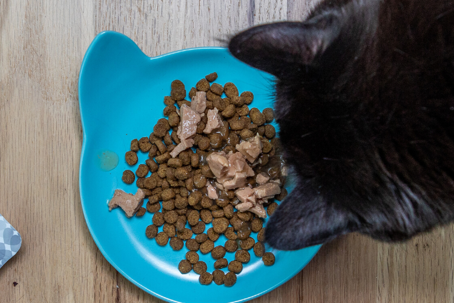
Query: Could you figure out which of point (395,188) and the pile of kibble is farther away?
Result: The pile of kibble.
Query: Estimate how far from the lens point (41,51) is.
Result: 40.8 centimeters.
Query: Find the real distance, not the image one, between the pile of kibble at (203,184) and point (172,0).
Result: 11.7 centimeters.
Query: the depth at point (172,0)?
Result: 40.4 centimeters.
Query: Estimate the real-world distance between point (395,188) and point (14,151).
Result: 23.7 centimeters.
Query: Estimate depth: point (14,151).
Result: 40.7 centimeters.
